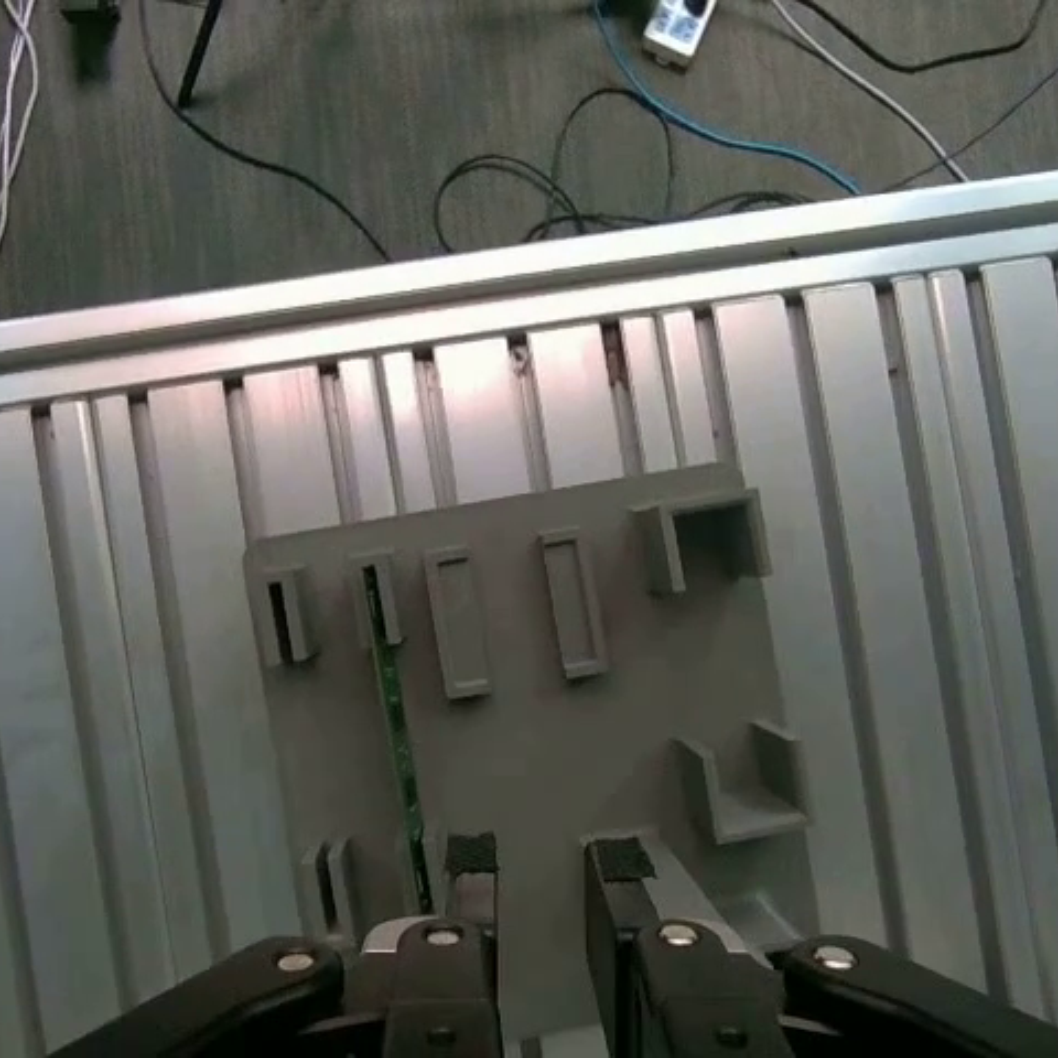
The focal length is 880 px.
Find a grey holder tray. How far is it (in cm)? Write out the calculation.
Pixel: (635, 739)
Opposite edges: (284, 805), (782, 722)
Size in the image = √((782 − 284)² + (805 − 722)²) = 505 px
Real size ≈ 20.5 cm
Distance from the camera = focal length × real size / size in the image = 880 × 20.5 / 505 = 35.7 cm
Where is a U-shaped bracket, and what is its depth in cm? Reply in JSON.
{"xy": [739, 776], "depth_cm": 35.5}
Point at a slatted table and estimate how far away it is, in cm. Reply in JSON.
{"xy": [51, 728], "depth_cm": 35.3}
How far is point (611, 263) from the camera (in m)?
0.365
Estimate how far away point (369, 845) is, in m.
0.350
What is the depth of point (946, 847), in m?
0.364
